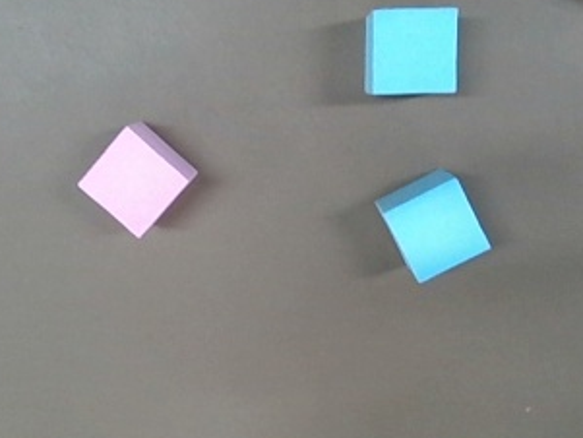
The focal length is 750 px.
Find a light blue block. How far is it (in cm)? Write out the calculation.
Position in the image: (429, 214)
Opposite edges: (395, 244), (471, 205)
Span in the image = sqrt((471 - 395)^2 + (244 - 205)^2) = 85 px
Physical span ≈ 6.2 cm
Distance from the camera = focal length * physical span / span in the image = 750 * 6.2 / 85 = 54.7 cm
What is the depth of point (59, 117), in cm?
61.4
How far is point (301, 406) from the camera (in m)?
0.655
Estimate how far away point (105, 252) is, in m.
0.635
